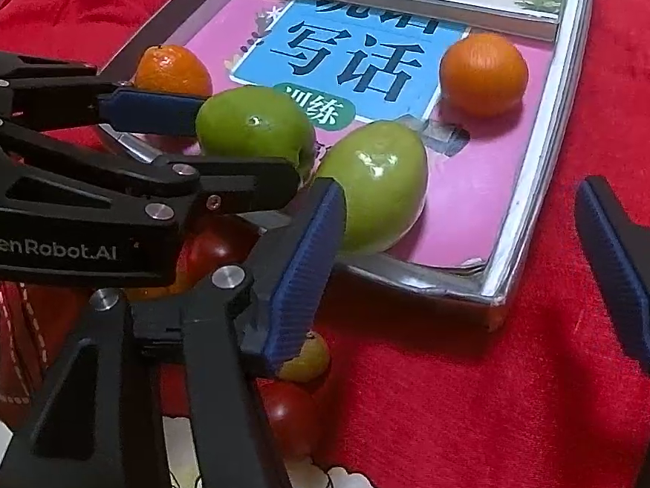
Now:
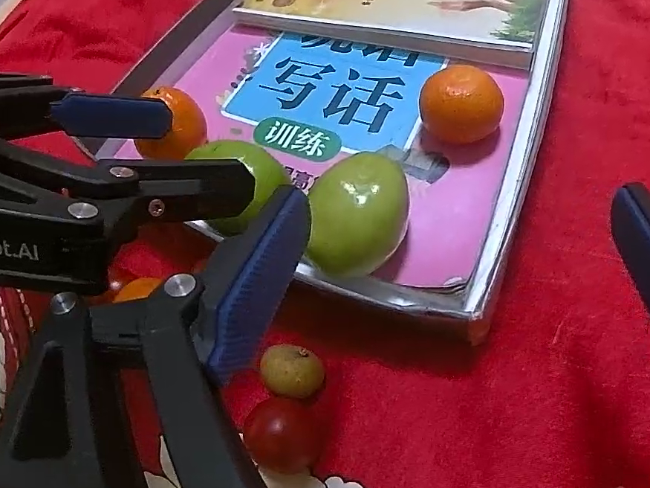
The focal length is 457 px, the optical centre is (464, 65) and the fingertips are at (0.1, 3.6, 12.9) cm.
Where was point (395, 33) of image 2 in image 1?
out of view
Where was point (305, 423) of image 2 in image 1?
[307, 410]
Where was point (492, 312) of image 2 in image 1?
[513, 296]
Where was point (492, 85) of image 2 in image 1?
[517, 56]
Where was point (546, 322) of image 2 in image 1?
[566, 308]
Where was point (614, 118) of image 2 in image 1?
[641, 95]
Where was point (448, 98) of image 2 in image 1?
[471, 69]
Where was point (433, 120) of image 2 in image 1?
[454, 91]
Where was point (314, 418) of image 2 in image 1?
[317, 404]
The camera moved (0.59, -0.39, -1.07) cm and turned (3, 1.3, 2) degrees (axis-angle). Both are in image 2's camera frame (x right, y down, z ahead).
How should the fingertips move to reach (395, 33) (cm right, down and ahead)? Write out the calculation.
Match in image 1: out of view, so can't triangulate
Depth ≈ 26.3 cm
Right of the camera = (x - centre x) · depth / focal length = (395 - 464) · 26.3 / 457 = -4.0 cm
Down from the camera = (y - centre y) · depth / focal length = (33 - 65) · 26.3 / 457 = -1.8 cm
From the fingertips = (right, down, depth) - fingertips = (-4.0, -1.8, 26.3) - (0.1, 3.6, 12.9) = (-4.1, -5.4, 13.4) cm
Between the fingers? no
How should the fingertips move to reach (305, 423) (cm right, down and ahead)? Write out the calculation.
Match in image 1: (307, 410)
Lens distortion: too large to triangulate
Depth ≈ 11.4 cm
Right of the camera ≈ -5.5 cm
Down from the camera ≈ 12.3 cm
From the fingertips = (right, down, depth) - fingertips = (-5.5, 12.3, 11.4) - (0.1, 3.6, 12.9) = (-5.6, 8.7, -1.5) cm
Between the fingers? no
